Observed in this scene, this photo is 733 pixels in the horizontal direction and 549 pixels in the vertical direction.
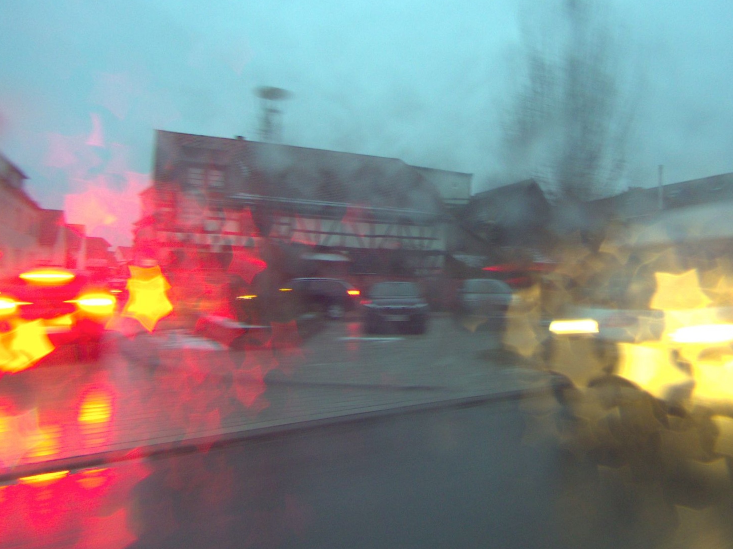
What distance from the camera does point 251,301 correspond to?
39.0ft

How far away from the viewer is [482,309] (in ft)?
47.1

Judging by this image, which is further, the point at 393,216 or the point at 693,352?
the point at 393,216

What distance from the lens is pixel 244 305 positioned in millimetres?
11023

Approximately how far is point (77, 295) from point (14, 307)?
0.87 meters

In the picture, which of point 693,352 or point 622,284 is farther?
point 622,284

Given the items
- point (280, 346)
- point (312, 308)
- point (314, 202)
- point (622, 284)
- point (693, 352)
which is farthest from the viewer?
point (314, 202)

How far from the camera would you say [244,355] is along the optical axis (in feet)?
27.8

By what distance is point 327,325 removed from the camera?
1405 cm

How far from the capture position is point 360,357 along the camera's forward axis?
27.9ft

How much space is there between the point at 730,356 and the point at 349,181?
29.9m

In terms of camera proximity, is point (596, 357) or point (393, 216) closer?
point (596, 357)

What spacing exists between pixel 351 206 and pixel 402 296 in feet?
62.2

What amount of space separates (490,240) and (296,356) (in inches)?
970

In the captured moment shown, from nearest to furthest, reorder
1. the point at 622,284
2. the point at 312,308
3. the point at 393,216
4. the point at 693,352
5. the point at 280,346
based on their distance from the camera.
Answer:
the point at 693,352, the point at 622,284, the point at 280,346, the point at 312,308, the point at 393,216

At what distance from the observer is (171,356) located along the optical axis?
27.5 ft

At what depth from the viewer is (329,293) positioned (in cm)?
2008

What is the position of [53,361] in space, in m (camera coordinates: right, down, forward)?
(-4.96, 1.33, 7.84)

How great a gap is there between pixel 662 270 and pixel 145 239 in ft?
77.6

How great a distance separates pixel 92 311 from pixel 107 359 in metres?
0.83

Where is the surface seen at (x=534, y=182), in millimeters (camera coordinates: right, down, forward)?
(3192, -1671, 9348)

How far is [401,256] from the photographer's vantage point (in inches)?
1073

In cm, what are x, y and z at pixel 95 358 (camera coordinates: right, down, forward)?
(-449, 133, 820)
